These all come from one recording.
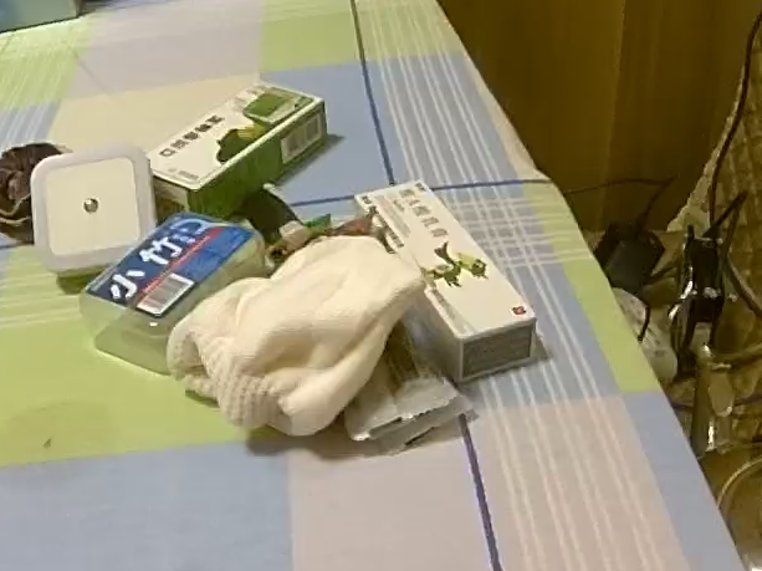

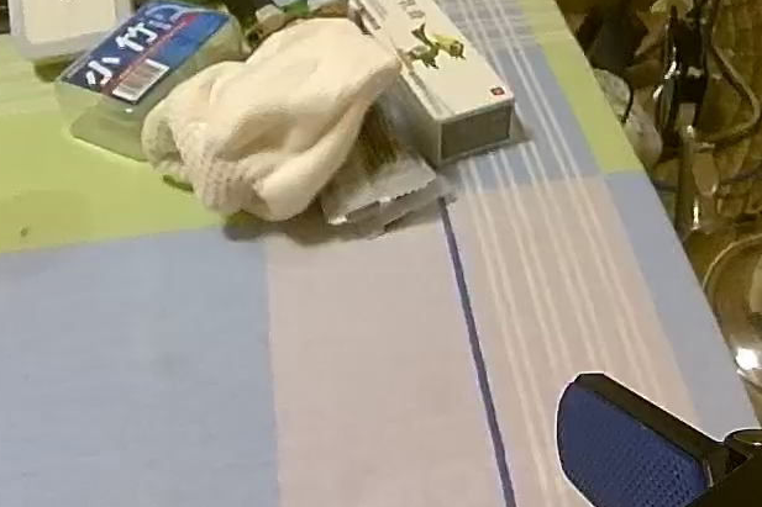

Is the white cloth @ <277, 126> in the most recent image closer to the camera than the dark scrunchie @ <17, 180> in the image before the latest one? yep
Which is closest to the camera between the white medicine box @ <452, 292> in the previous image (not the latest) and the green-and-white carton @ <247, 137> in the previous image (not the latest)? the white medicine box
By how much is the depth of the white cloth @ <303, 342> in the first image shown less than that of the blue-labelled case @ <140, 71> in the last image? 6.5 cm
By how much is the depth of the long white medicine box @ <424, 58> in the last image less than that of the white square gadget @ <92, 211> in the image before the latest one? 6.7 cm
